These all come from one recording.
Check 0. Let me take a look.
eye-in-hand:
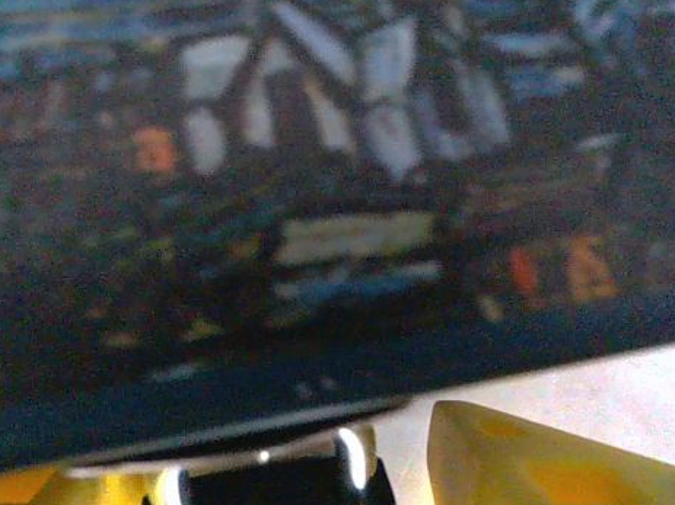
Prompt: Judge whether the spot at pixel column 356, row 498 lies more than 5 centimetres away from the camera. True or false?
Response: True.

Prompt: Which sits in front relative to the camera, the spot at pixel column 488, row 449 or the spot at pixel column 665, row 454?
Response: The spot at pixel column 488, row 449.

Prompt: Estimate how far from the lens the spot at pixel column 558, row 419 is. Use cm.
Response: 10.9 centimetres.

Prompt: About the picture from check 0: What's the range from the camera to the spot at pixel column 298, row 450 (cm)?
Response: 9.2 centimetres.

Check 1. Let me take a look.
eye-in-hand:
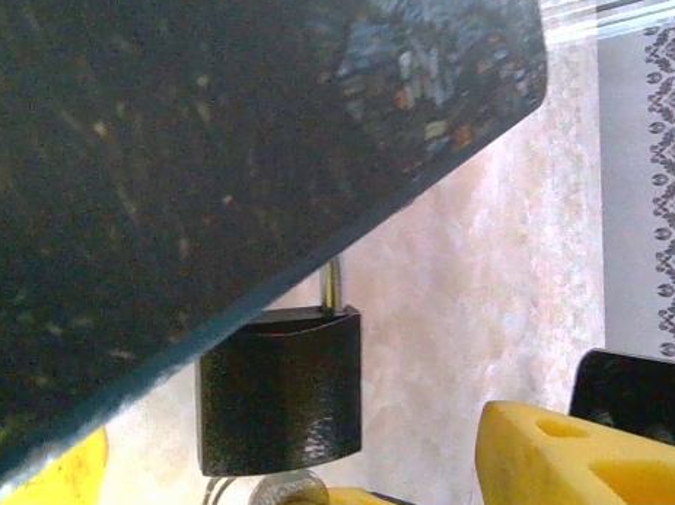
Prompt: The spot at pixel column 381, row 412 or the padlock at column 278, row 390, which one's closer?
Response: The padlock at column 278, row 390.

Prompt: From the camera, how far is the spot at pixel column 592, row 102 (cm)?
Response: 58.2 centimetres.

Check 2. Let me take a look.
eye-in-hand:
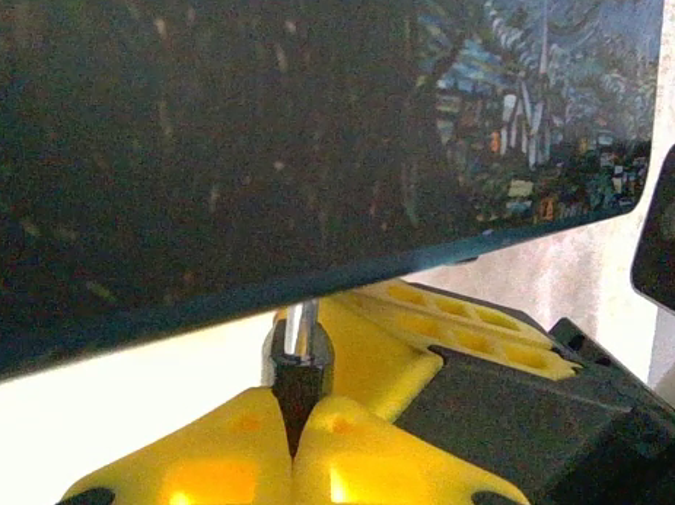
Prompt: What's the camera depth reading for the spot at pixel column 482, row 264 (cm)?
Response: 25.1 centimetres.

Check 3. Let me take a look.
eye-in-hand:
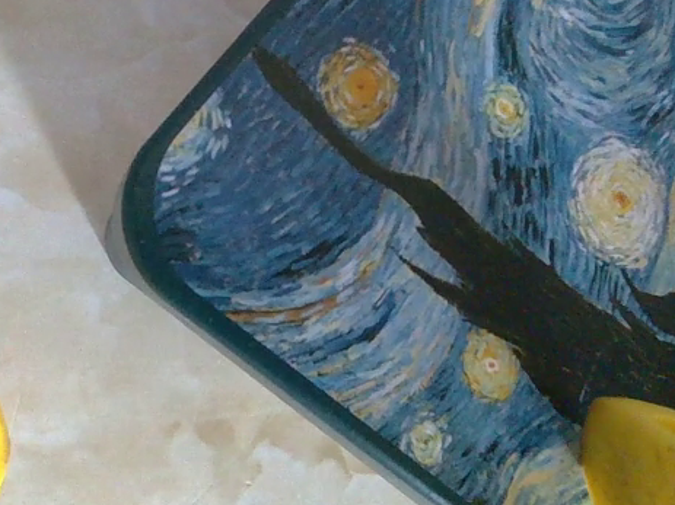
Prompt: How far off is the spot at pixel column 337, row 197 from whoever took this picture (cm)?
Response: 8.1 centimetres.

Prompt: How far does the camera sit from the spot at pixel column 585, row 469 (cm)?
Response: 9.9 centimetres.

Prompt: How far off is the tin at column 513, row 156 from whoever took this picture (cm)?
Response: 9.5 centimetres.

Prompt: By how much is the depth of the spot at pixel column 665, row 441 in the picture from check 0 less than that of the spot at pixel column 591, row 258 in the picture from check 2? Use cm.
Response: 26.3 centimetres.

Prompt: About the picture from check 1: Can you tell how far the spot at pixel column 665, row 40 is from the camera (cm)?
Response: 66.1 centimetres.

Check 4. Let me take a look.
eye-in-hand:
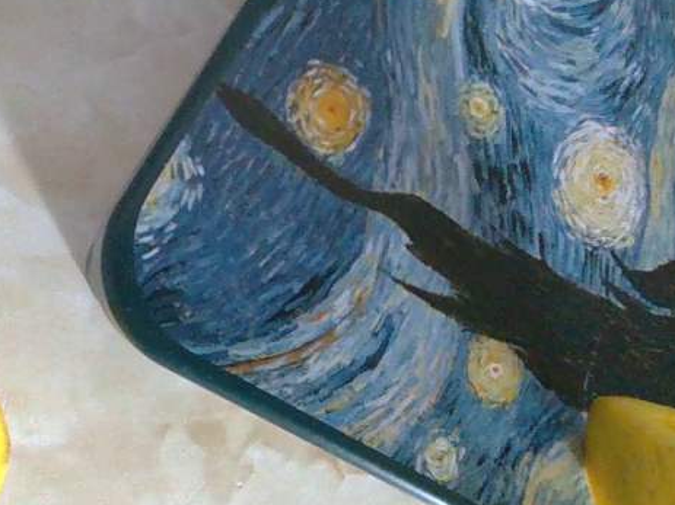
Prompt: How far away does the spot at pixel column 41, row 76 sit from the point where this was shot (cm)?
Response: 12.8 centimetres.

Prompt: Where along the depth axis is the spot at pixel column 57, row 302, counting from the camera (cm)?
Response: 12.9 centimetres.

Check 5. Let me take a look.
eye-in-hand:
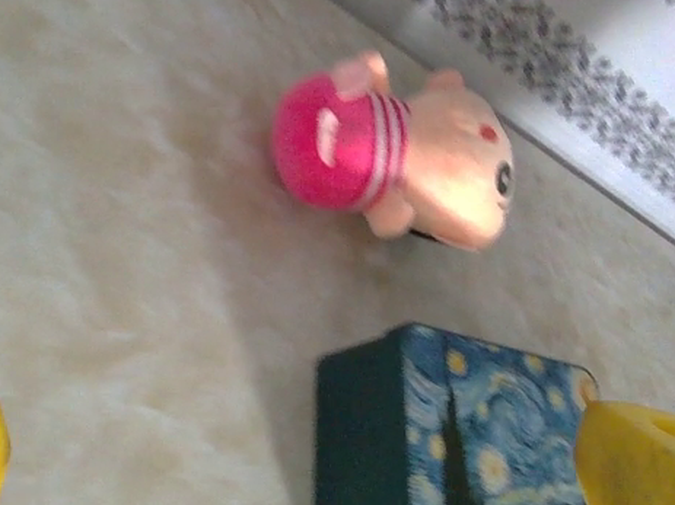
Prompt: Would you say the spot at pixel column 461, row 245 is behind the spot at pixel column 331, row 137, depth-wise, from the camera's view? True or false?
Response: True.

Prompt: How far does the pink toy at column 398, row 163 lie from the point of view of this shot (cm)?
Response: 35.9 centimetres.

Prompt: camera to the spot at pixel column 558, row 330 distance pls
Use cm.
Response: 52.4 centimetres.

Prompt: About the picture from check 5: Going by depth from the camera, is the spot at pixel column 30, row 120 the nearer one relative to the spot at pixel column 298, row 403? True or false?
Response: True.

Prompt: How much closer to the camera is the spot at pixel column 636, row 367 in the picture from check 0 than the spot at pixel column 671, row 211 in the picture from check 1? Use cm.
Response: 51.1 centimetres.

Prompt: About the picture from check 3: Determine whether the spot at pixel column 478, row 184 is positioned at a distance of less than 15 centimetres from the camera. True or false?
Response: True.

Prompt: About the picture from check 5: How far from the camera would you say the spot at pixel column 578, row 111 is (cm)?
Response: 59.5 centimetres.

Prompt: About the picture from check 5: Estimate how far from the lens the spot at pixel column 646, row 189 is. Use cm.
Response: 69.3 centimetres.

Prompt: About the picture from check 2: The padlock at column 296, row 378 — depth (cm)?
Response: 9.4 centimetres.

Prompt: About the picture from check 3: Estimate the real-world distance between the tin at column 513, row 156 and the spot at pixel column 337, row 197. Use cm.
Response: 3.3 centimetres.

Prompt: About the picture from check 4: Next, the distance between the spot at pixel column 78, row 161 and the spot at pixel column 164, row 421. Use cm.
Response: 6.7 centimetres.

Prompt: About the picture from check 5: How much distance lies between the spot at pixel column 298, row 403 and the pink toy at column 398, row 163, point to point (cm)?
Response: 15.6 centimetres.

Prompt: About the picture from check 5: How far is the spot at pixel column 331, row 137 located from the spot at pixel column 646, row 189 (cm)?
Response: 51.4 centimetres.

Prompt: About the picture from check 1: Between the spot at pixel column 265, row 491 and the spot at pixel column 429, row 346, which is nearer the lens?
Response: The spot at pixel column 265, row 491.

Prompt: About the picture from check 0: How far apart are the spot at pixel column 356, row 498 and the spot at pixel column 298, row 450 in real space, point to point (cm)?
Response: 1.1 centimetres.

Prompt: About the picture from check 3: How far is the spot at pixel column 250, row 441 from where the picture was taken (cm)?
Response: 15.0 centimetres.

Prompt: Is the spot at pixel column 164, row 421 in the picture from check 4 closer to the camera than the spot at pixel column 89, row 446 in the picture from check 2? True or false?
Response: False.

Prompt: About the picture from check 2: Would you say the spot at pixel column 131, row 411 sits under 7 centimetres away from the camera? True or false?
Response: False.

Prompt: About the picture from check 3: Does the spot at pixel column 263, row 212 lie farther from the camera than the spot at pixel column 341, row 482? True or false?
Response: False.

